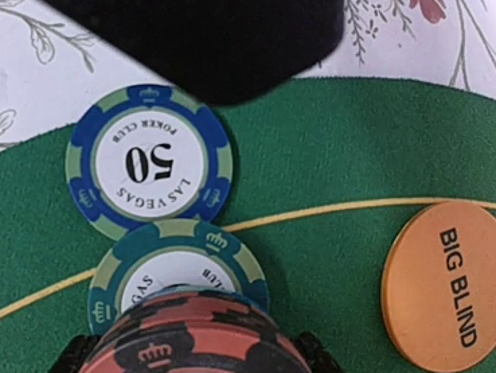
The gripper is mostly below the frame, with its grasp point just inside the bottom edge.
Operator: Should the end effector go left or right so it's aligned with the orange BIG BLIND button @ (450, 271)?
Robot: Right
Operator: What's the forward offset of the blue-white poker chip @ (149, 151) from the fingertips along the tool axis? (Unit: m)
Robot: 0.033m
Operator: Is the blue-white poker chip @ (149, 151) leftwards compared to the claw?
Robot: Yes
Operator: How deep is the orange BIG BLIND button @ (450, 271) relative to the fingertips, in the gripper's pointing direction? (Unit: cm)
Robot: 1.6cm
